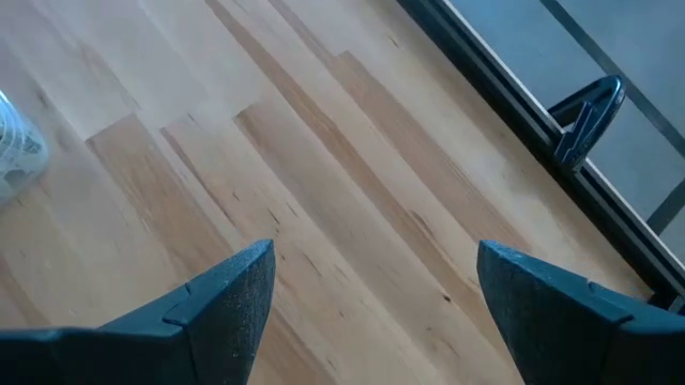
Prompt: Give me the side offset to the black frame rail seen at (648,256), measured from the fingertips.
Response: Right: 0.233 meters

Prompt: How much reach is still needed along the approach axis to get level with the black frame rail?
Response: About 0.150 meters

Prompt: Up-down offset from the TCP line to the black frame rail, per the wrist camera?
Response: Down: 0.091 meters

